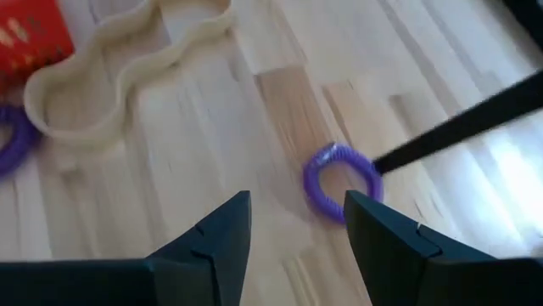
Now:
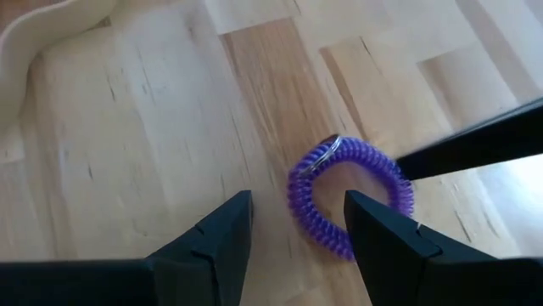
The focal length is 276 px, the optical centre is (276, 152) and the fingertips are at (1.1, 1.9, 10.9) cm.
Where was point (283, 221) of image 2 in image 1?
[298, 200]
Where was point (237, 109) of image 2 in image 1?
[266, 126]
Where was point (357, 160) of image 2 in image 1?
[347, 160]
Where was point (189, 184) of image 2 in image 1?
[236, 175]
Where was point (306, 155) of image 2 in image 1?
[314, 155]
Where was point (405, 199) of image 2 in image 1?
[378, 188]
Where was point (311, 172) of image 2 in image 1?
[318, 167]
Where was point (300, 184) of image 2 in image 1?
[311, 174]
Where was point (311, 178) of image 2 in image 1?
[318, 170]
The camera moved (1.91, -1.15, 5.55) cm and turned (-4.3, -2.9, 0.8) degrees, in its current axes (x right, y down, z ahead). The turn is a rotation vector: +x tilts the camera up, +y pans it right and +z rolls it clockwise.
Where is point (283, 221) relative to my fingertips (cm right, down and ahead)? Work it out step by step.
In image 1: (298, 200)
Lens distortion: small
Corrected for the turn = (298, 200) rotated by (4.3, 2.9, -0.8) degrees = (312, 179)
Disparity in y = 179 - 221 = -42 px
Pixels from centre = 179 - 152 = 27 px
Depth = (focal length * move down - pixels from centre * move ahead) / disparity = (276 * (-1.15) - 27 * 5.55) / (-42) = (-317.4 - 149.85) / (-42) = -467.25 / (-42) = 11.1 cm
Right of the camera = (x - centre x) * depth / focal length = (283 - 276) * 11.1 / 276 = 0.3 cm
Down from the camera = (y - centre y) * depth / focal length = (221 - 152) * 11.1 / 276 = 2.8 cm
From the fingertips = (right, down, depth) - fingertips = (0.3, 2.8, 11.1) - (1.1, 1.9, 10.9) = (-0.8, 0.9, 0.2) cm
Would the fingertips close on that exact spot? yes
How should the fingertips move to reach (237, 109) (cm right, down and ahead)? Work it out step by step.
In image 1: (266, 126)
Lens distortion: small
Corrected for the turn = (266, 126) rotated by (4.3, 2.9, -0.8) degrees = (279, 105)
Disparity in x = 279 - 237 = 42 px
Pixels from centre = 279 - 276 = 3 px
Depth = (focal length * move right - pixels from centre * move ahead) / disparity = (276 * 1.91 - 3 * 5.55) / 42 = (527.16 - 16.65) / 42 = 510.51 / 42 = 12.2 cm
Right of the camera = (x - centre x) * depth / focal length = (237 - 276) * 12.2 / 276 = -1.7 cm
Down from the camera = (y - centre y) * depth / focal length = (109 - 152) * 12.2 / 276 = -1.9 cm
From the fingertips = (right, down, depth) - fingertips = (-1.7, -1.9, 12.2) - (1.1, 1.9, 10.9) = (-2.8, -3.8, 1.3) cm
Would the fingertips close on that exact spot? no
